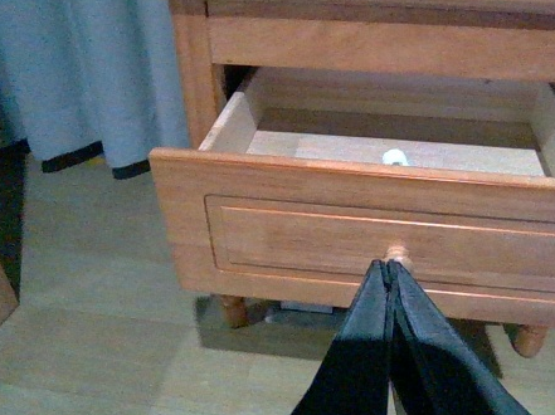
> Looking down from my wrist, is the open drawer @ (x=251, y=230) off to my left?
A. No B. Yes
B.
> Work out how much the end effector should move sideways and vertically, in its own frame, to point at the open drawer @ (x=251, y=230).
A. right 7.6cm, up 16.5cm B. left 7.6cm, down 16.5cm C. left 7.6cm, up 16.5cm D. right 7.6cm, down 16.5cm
B.
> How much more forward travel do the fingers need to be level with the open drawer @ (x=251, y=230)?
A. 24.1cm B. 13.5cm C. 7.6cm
A.
